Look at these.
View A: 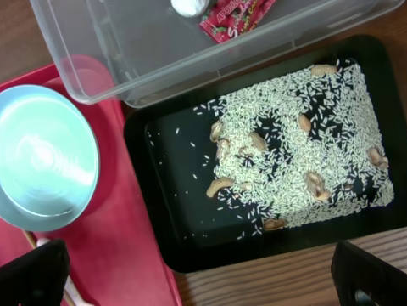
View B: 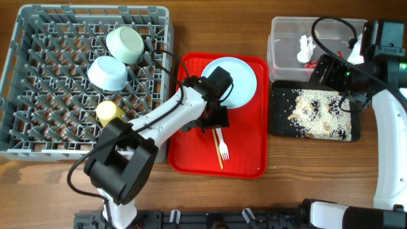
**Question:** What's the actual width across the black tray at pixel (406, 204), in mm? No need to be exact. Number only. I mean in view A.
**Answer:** 191

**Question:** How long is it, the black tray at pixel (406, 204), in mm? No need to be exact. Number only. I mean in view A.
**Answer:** 271

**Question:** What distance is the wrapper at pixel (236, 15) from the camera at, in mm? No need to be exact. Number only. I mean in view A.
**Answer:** 289

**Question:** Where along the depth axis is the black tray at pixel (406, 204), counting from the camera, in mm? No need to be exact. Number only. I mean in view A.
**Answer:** 266

